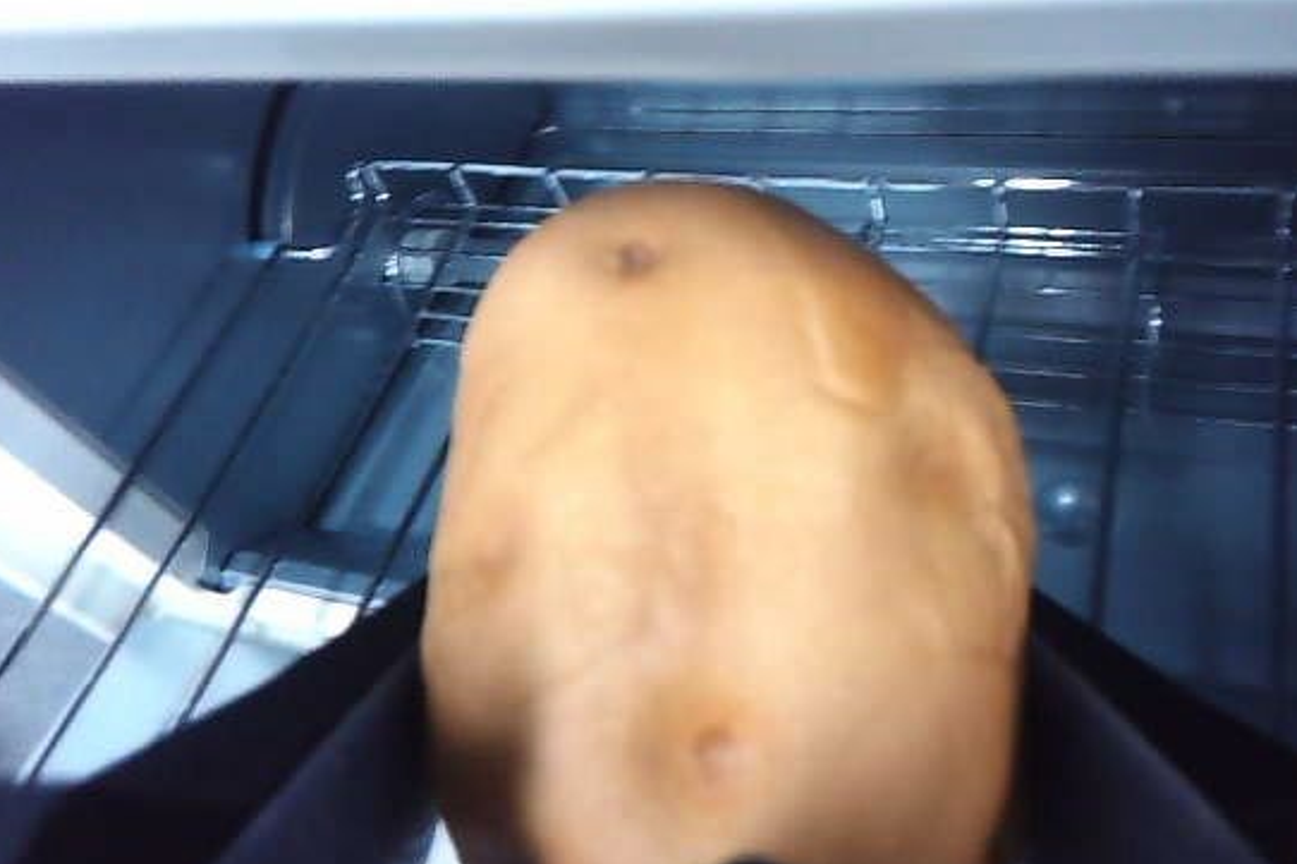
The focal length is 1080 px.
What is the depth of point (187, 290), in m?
0.226
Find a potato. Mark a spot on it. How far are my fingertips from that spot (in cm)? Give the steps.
Where the fingertips would meet: pixel (736, 582), depth ≈ 13.4 cm
Potato: pixel (726, 611), depth ≈ 8.1 cm
Forward = object depth - fingertip depth = 8.1 - 13.4 = -5.3 cm
Right of the fingertips ≈ -0.1 cm
Down from the fingertips ≈ -0.8 cm
Total distance = √(forward² + right² + down²) = √((-5.3)² + (-0.1)² + (-0.8)²) = 5.4 cm
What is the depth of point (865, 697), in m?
0.081
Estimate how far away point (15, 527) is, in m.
0.209
